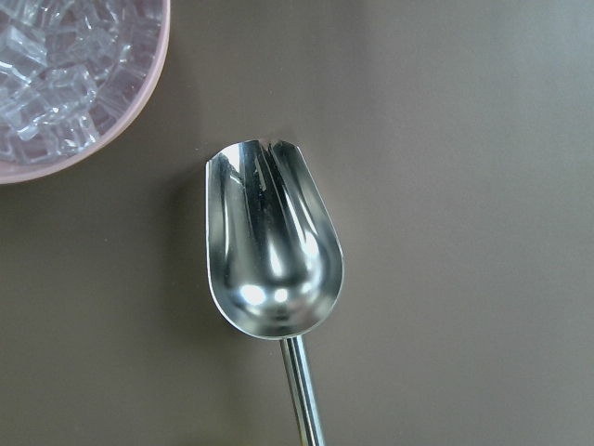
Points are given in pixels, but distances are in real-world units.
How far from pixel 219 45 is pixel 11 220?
0.675 feet

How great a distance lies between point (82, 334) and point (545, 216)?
1.290 feet

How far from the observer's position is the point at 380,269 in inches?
14.09

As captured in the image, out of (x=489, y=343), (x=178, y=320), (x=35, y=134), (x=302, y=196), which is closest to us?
(x=35, y=134)

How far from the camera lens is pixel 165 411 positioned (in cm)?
35.3

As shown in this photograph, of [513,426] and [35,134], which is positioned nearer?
[35,134]

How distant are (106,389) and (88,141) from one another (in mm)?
210

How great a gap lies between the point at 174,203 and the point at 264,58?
0.132 metres

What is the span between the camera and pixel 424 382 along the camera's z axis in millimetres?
372

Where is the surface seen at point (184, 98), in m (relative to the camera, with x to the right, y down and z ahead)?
(-0.087, -0.094, 0.326)

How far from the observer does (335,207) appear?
0.348 m

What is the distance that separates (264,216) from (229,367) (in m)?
0.132

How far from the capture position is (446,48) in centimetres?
33.9

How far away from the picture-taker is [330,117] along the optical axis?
1.109 ft

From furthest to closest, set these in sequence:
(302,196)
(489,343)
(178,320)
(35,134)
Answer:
(489,343) > (178,320) > (302,196) > (35,134)

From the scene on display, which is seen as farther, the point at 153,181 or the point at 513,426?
the point at 513,426

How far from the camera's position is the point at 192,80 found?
1.066 ft

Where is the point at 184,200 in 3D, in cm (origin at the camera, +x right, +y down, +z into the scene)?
(-8.9, -1.7, 33.4)

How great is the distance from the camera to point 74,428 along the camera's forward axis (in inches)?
13.70

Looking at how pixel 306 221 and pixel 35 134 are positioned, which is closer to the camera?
pixel 35 134

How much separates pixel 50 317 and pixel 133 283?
2.71 inches

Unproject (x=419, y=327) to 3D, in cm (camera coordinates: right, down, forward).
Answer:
(10.4, 9.0, 36.7)

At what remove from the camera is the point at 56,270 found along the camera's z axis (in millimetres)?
332
